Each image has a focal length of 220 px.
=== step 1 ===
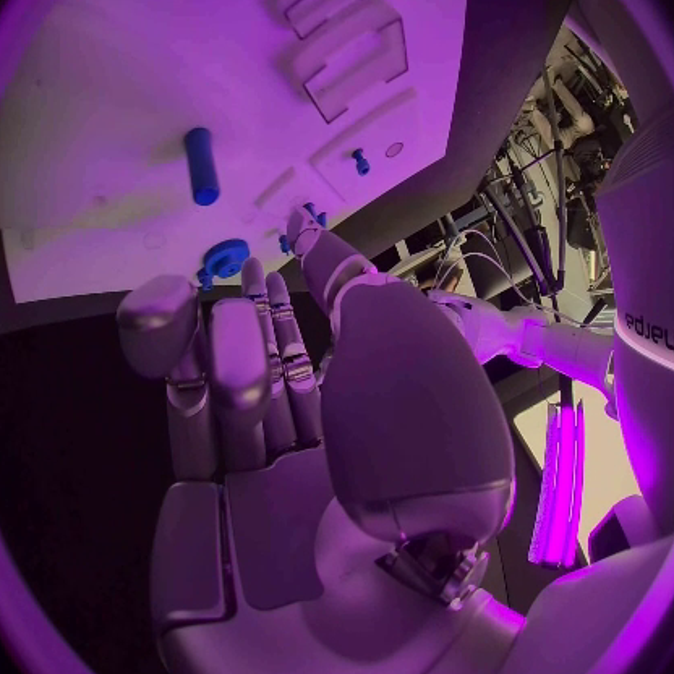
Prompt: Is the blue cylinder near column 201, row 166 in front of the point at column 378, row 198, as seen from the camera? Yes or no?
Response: Yes.

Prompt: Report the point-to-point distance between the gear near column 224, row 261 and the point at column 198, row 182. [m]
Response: 0.159

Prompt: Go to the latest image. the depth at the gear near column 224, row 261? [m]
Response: 0.236

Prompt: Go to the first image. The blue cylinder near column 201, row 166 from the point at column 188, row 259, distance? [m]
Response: 0.153

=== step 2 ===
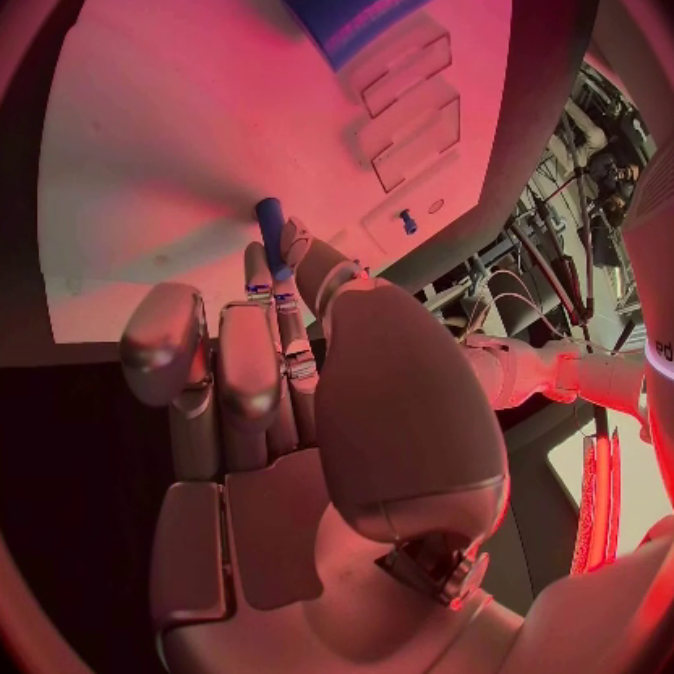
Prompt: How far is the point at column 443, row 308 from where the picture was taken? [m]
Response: 1.634

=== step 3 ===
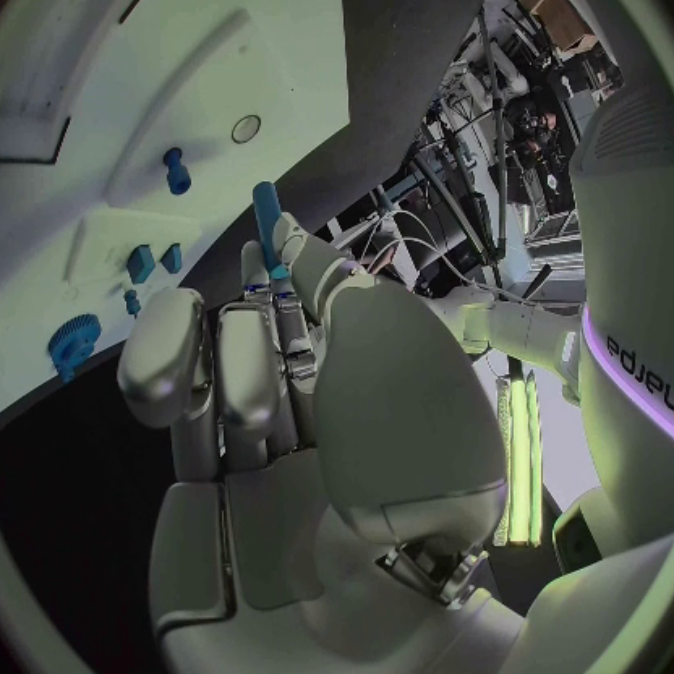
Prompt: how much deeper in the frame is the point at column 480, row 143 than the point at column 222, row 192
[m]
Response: 1.917

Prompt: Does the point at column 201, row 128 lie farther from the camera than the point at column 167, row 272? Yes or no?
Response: No.

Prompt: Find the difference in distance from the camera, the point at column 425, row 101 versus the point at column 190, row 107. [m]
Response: 0.151

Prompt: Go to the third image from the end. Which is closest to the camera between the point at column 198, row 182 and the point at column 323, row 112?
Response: point at column 198, row 182

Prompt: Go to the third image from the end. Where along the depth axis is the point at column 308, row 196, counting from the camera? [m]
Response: 0.227

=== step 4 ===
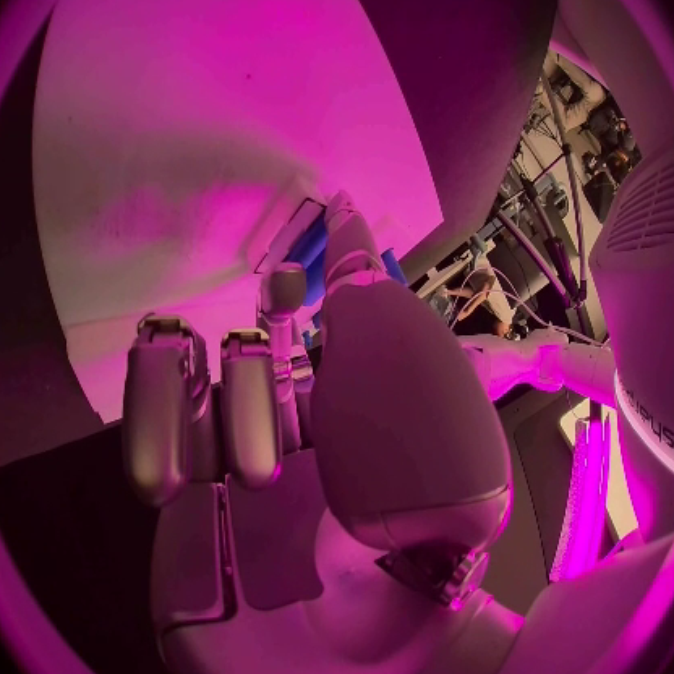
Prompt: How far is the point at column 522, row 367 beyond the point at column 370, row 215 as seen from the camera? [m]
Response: 0.204

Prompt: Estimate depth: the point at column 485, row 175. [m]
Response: 0.233

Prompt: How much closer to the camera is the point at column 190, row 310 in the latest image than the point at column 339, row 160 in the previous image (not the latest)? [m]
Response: 0.129

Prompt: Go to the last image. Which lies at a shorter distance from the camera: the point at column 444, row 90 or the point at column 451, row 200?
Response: point at column 444, row 90

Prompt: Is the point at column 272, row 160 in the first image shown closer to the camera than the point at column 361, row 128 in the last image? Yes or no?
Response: No.

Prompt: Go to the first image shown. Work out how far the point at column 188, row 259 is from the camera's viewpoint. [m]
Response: 0.210

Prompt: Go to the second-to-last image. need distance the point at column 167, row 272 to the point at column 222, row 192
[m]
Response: 0.104

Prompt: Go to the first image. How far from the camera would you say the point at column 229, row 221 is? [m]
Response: 0.196

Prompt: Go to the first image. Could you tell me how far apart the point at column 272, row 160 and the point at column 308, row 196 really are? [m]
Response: 0.076

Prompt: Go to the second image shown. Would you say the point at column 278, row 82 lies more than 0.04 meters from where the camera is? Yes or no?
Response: Yes.

